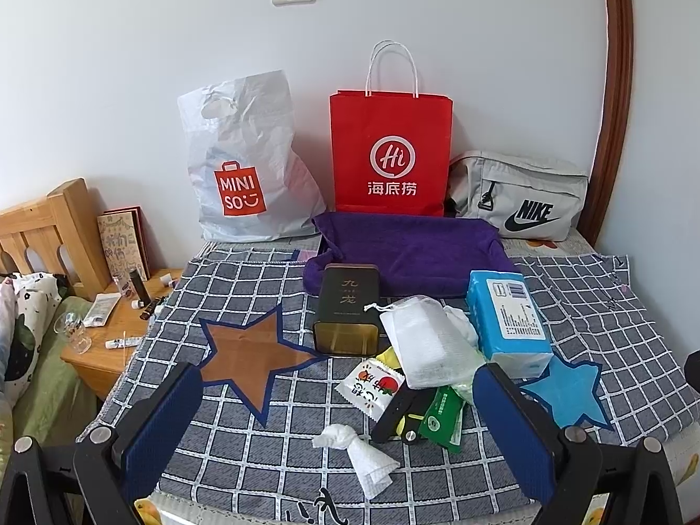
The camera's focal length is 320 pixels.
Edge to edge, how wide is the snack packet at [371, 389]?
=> 5.7 centimeters
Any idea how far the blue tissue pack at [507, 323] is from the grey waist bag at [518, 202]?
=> 34.8 centimeters
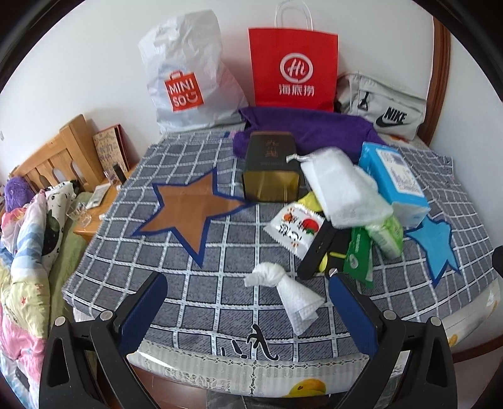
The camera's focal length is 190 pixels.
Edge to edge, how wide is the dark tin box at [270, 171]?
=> 7.7 centimeters
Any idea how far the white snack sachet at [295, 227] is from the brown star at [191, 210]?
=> 15.9 centimeters
